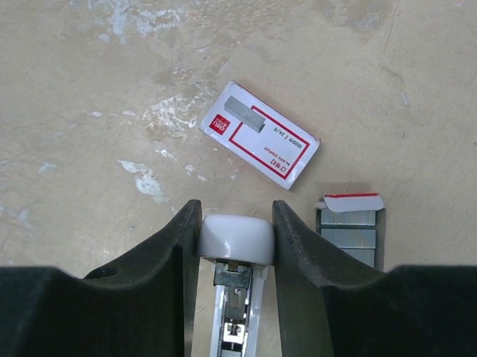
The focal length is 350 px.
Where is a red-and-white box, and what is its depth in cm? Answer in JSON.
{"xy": [249, 128], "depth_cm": 21.4}
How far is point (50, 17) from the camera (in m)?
0.239
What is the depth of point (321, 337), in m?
0.061
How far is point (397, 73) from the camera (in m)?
0.223
